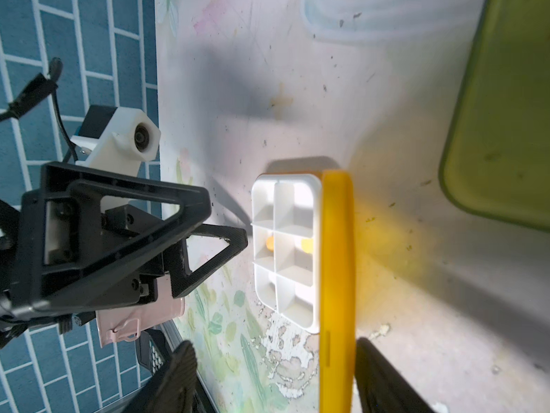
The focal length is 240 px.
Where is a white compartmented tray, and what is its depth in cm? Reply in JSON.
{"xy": [284, 195], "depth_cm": 15.7}
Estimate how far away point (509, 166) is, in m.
0.083
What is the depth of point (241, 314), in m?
0.245
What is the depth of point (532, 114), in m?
0.078
